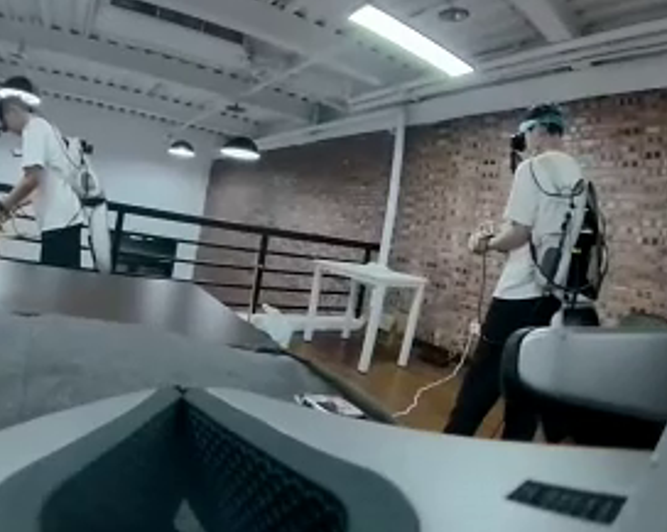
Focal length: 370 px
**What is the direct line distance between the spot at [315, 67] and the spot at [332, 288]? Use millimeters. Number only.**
2962

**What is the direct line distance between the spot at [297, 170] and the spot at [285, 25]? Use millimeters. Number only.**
3059

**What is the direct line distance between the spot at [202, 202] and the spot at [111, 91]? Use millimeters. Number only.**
2470

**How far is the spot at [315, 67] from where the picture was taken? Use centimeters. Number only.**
448.9

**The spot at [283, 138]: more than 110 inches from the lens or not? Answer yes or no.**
yes

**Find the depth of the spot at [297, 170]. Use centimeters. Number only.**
618.8

